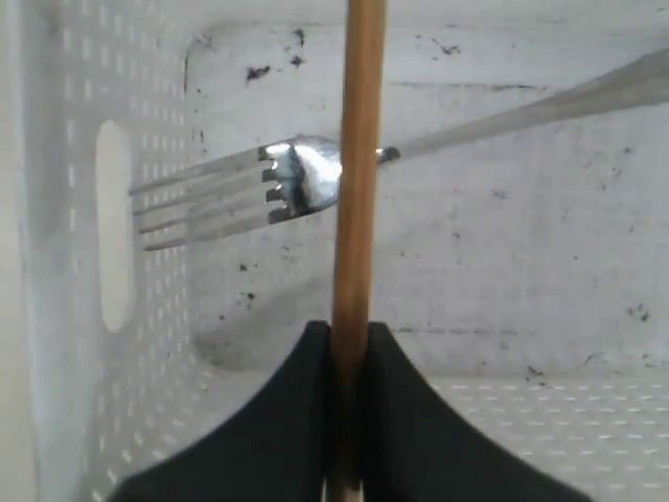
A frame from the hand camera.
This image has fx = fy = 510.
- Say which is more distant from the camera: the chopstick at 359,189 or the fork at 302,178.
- The fork
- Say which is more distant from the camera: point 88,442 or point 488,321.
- Point 488,321
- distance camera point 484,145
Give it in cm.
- 18.6 centimeters
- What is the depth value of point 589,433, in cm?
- 17.6 centimeters
